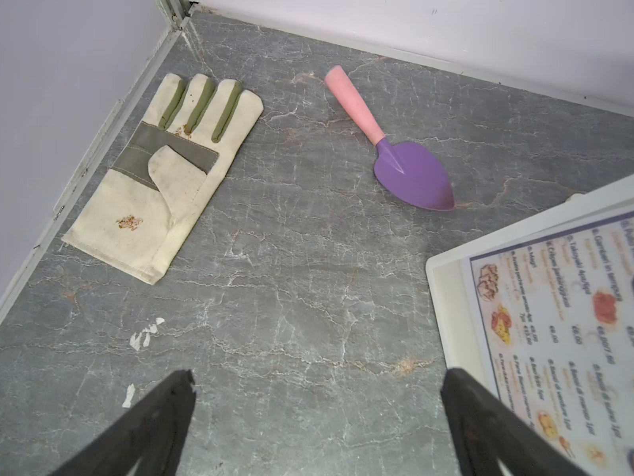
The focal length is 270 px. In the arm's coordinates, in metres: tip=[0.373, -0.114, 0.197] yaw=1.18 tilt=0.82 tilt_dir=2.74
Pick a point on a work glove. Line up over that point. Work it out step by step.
Work glove: at (157, 177)
Going straight down, the gripper lands at: (309, 355)
Gap right in the image ≈ -0.183 m
Gap up in the image ≈ 0.186 m
Image right, in the arm's axes = (cos(yaw), sin(yaw)) = (cos(1.18), sin(1.18)) = (0.381, 0.925)
Image up, in the arm's axes = (-sin(yaw), cos(yaw)) = (-0.925, 0.381)
Move = gap right · image right + gap up · image up = -0.183 · (0.381, 0.925) + 0.186 · (-0.925, 0.381) = (-0.242, -0.098) m
New position = tip + move = (0.373, -0.114) + (-0.242, -0.098) = (0.131, -0.212) m
Distance to move = √((-0.242)² + (-0.098)²) = 0.261 m
Already lined up (within 0.02 m)? 0.261 ≥ 0.02, so no
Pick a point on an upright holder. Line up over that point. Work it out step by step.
Upright holder: at (445, 289)
Going straight down, the gripper lands at: (309, 355)
Gap right in the image ≈ 0.127 m
Gap up in the image ≈ 0.054 m
Image right, in the arm's axes = (cos(yaw), sin(yaw)) = (cos(1.18), sin(1.18)) = (0.381, 0.925)
Image up, in the arm's axes = (-sin(yaw), cos(yaw)) = (-0.925, 0.381)
Move = gap right · image right + gap up · image up = 0.127 · (0.381, 0.925) + 0.054 · (-0.925, 0.381) = (-0.002, 0.138) m
New position = tip + move = (0.373, -0.114) + (-0.002, 0.138) = (0.371, 0.024) m
Distance to move = √((-0.002)² + 0.138²) = 0.138 m
Already lined up (within 0.02 m)? 0.138 ≥ 0.02, so no
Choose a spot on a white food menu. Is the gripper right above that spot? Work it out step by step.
White food menu: at (586, 329)
Going straight down, the gripper lands at: (309, 355)
Gap right in the image ≈ 0.149 m
Gap up in the image ≈ 0.018 m
Image right, in the arm's axes = (cos(yaw), sin(yaw)) = (cos(1.18), sin(1.18)) = (0.381, 0.925)
Image up, in the arm's axes = (-sin(yaw), cos(yaw)) = (-0.925, 0.381)
Move = gap right · image right + gap up · image up = 0.149 · (0.381, 0.925) + 0.018 · (-0.925, 0.381) = (0.040, 0.145) m
New position = tip + move = (0.373, -0.114) + (0.040, 0.145) = (0.413, 0.031) m
Distance to move = √(0.040² + 0.145²) = 0.150 m
Lined up (within 0.02 m)? 0.150 ≥ 0.02, so no
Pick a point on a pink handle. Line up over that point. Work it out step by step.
Pink handle: at (356, 106)
Going straight down, the gripper lands at: (309, 355)
Gap right in the image ≈ 0.057 m
Gap up in the image ≈ 0.264 m
Image right, in the arm's axes = (cos(yaw), sin(yaw)) = (cos(1.18), sin(1.18)) = (0.381, 0.925)
Image up, in the arm's axes = (-sin(yaw), cos(yaw)) = (-0.925, 0.381)
Move = gap right · image right + gap up · image up = 0.057 · (0.381, 0.925) + 0.264 · (-0.925, 0.381) = (-0.222, 0.153) m
New position = tip + move = (0.373, -0.114) + (-0.222, 0.153) = (0.151, 0.039) m
Distance to move = √((-0.222)² + 0.153²) = 0.270 m
Already lined up (within 0.02 m)? 0.270 ≥ 0.02, so no
